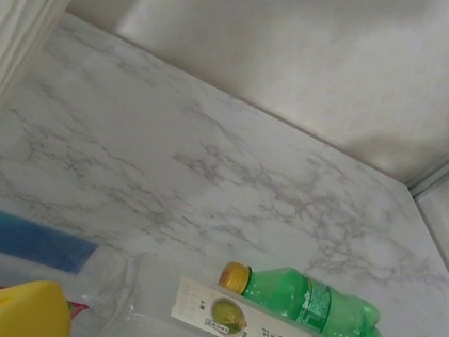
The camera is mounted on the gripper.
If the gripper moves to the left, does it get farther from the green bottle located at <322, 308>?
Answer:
Yes
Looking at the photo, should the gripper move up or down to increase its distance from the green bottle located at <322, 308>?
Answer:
Up
